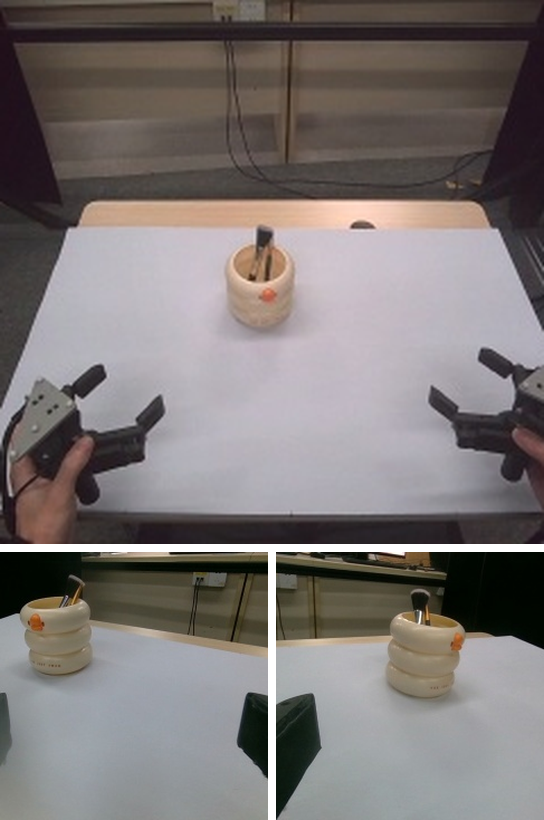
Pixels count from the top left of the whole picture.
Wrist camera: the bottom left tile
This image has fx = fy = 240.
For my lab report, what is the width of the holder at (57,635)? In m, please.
Something like 0.096 metres.
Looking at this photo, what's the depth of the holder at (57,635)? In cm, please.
Maybe 33.6 centimetres.
